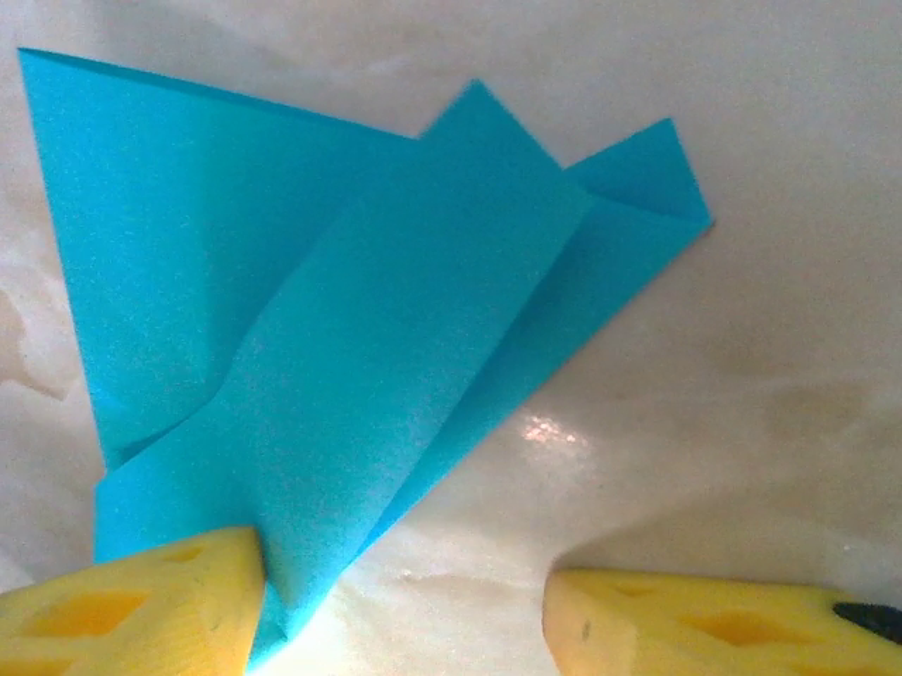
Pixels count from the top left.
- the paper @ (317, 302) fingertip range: 5 cm.
